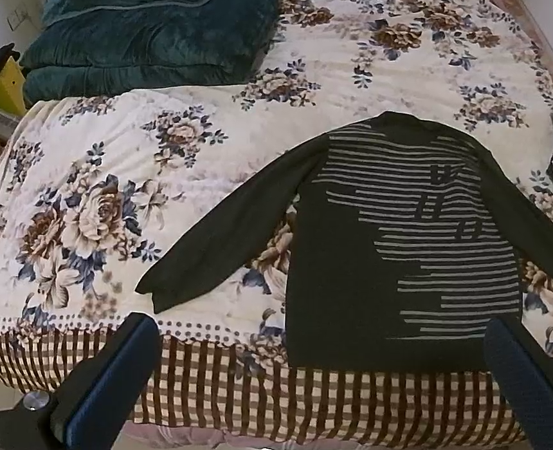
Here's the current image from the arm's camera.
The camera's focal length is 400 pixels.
Along the viewing direction, how far away is the spot at pixel (532, 277), in mm? Use a full sentence. By my estimate, the spot at pixel (532, 277) is 707 mm from the camera.
Check which of the spot at pixel (471, 5) and the floral bed cover near (164, 162) is farther from the camera. Use a full sentence. Of the spot at pixel (471, 5) and the floral bed cover near (164, 162), the one with the larger depth is the spot at pixel (471, 5).
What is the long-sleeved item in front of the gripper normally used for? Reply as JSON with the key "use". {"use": "worn on the upper body to keep warm"}
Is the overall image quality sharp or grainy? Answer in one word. Grainy
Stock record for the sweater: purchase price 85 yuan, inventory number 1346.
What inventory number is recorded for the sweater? The sweater's inventory number is 1346.
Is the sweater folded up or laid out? Laid out flat
